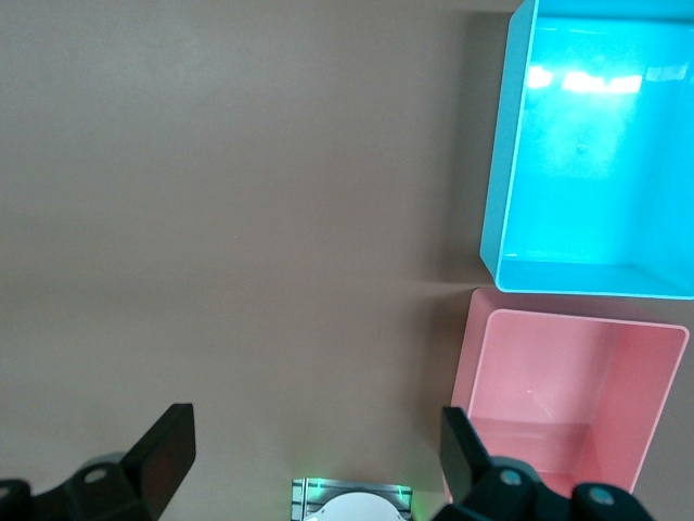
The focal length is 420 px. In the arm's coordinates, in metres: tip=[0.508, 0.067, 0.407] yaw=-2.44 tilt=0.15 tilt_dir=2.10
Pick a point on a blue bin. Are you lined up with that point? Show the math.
Blue bin: pixel (497, 163)
Going straight down, the gripper lands at: (345, 231)
Gap right in the picture ≈ 0.178 m
Gap up in the picture ≈ 0.084 m
Picture right, in the arm's axes = (cos(yaw), sin(yaw)) = (cos(-2.44), sin(-2.44)) = (-0.764, -0.645)
Picture up, in the arm's axes = (-sin(yaw), cos(yaw)) = (0.645, -0.764)
Move = gap right · picture right + gap up · picture up = 0.178 · (-0.764, -0.645) + 0.084 · (0.645, -0.764) = (-0.082, -0.179) m
Goal = tip + move = (0.508, 0.067) + (-0.082, -0.179) = (0.426, -0.112) m
Length of the move = √((-0.082)² + (-0.179)²) = 0.197 m
Lined up (within 0.02 m)? 0.197 ≥ 0.02, so no
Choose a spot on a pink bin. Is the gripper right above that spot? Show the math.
Pink bin: pixel (465, 369)
Going straight down, the gripper lands at: (345, 231)
Gap right in the picture ≈ 0.155 m
Gap up in the picture ≈ -0.176 m
Picture right, in the arm's axes = (cos(yaw), sin(yaw)) = (cos(-2.44), sin(-2.44)) = (-0.764, -0.645)
Picture up, in the arm's axes = (-sin(yaw), cos(yaw)) = (0.645, -0.764)
Move = gap right · picture right + gap up · picture up = 0.155 · (-0.764, -0.645) + (-0.176) · (0.645, -0.764) = (-0.232, 0.034) m
Goal = tip + move = (0.508, 0.067) + (-0.232, 0.034) = (0.276, 0.101) m
Length of the move = √((-0.232)² + 0.034²) = 0.234 m
Lined up (within 0.02 m)? 0.234 ≥ 0.02, so no
